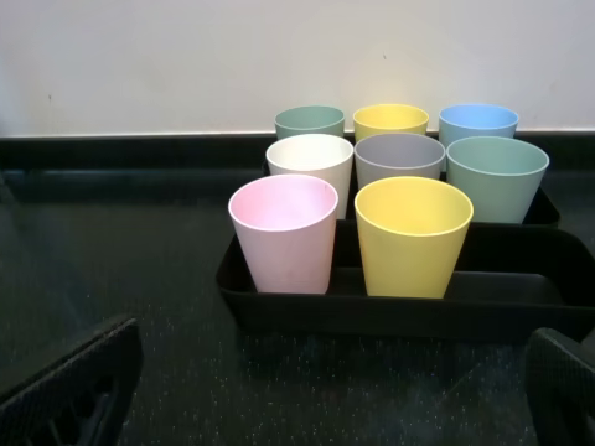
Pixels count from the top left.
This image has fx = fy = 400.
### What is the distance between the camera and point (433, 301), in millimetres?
I'd estimate 245 millimetres.

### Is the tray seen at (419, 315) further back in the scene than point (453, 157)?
No

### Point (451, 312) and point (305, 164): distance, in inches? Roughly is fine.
I'd say 7 inches.

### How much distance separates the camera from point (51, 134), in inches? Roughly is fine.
The depth is 22 inches.

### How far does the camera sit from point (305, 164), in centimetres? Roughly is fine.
Maybe 37 centimetres.

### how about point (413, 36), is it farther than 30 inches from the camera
No

